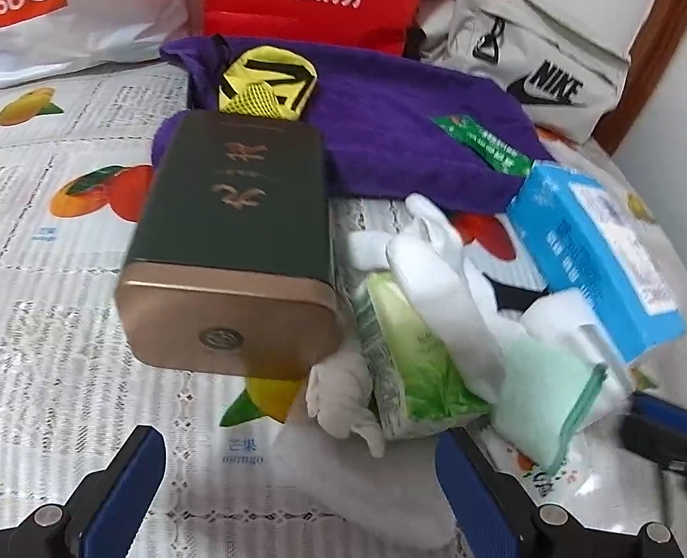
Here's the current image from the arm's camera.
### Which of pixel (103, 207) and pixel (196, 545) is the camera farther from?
Pixel (103, 207).

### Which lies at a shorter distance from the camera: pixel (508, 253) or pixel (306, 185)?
Pixel (306, 185).

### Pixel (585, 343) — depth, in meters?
0.211 metres.

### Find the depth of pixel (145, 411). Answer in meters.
0.153 metres.

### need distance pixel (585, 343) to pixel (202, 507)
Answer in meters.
0.221 metres.

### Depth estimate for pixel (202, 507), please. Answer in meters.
0.136 metres.

